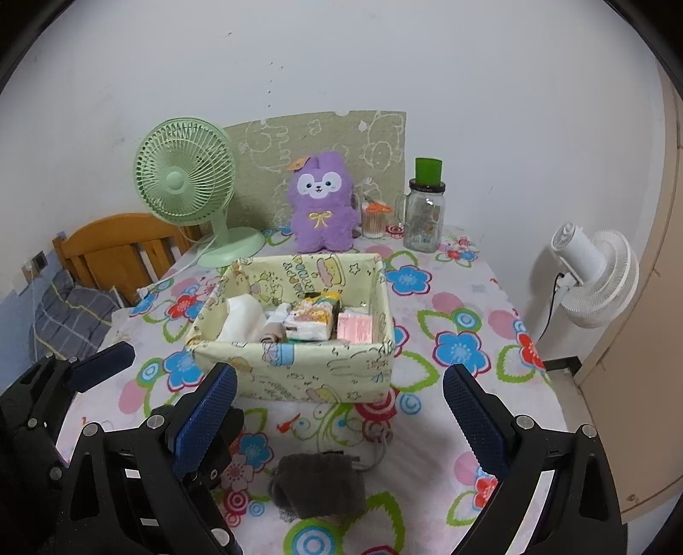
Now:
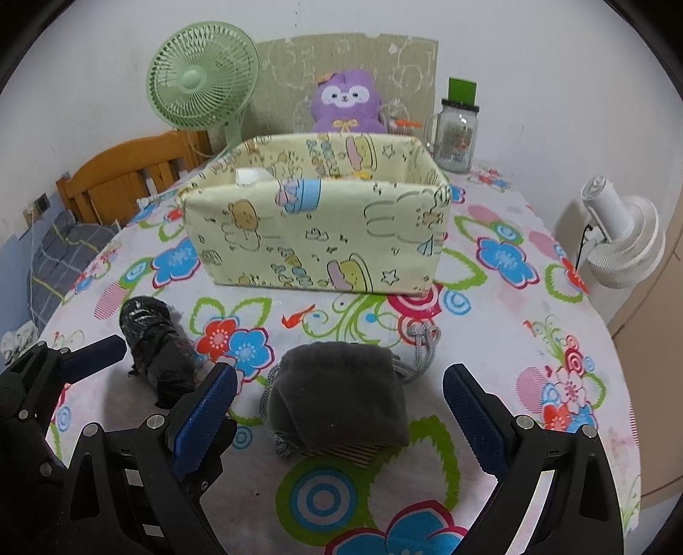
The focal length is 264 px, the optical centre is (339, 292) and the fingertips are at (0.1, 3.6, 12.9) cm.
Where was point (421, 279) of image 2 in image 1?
[378, 395]
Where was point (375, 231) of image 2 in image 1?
[337, 373]
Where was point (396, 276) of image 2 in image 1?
[358, 394]
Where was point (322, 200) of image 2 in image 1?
[296, 360]
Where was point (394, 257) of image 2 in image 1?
[354, 385]
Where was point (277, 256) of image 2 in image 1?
[268, 385]
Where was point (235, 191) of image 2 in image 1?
[232, 350]
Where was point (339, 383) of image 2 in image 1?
[317, 480]
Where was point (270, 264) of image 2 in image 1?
[264, 389]
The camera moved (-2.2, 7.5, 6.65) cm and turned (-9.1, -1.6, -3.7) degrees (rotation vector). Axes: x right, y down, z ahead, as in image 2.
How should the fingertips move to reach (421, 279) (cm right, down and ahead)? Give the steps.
Match in image 1: (378, 395)
Lens distortion: too large to triangulate
Estimated depth: about 19.3 cm
Right of the camera: about 6.3 cm
Down from the camera: about -1.0 cm
From the fingertips = (right, down, depth) - fingertips = (6.3, -1.0, 19.3) - (0.1, 3.6, 12.9) = (6.2, -4.6, 6.4) cm
Between the fingers? no
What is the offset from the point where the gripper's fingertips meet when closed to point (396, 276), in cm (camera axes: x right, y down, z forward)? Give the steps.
Match in image 1: (358, 394)
Lens distortion: too large to triangulate
Estimated depth: about 19.4 cm
Right of the camera = (x - centre x) * depth / focal length = (396 - 339) * 19.4 / 264 = 4.2 cm
Down from the camera = (y - centre y) * depth / focal length = (276 - 292) * 19.4 / 264 = -1.2 cm
From the fingertips = (right, down, depth) - fingertips = (4.2, -1.2, 19.4) - (0.1, 3.6, 12.9) = (4.1, -4.8, 6.5) cm
Between the fingers? no
